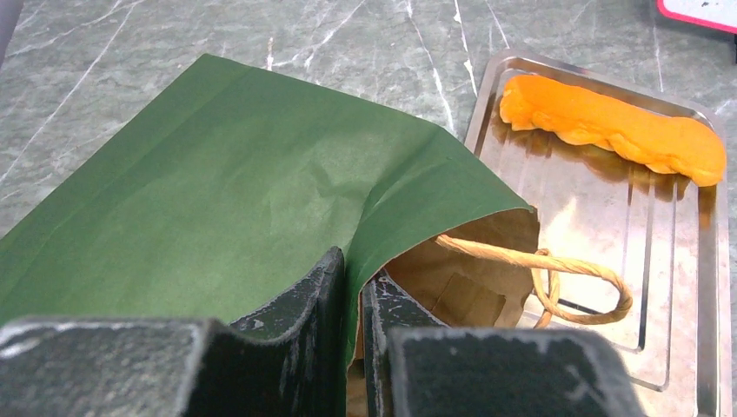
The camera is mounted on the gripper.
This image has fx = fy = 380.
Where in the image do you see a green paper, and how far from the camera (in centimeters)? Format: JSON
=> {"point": [217, 174], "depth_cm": 27.1}
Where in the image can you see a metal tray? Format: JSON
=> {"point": [687, 287]}
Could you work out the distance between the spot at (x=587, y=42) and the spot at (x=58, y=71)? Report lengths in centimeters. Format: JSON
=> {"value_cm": 59.1}
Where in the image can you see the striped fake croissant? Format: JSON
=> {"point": null}
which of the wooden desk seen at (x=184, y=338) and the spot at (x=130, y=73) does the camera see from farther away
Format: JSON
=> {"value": null}
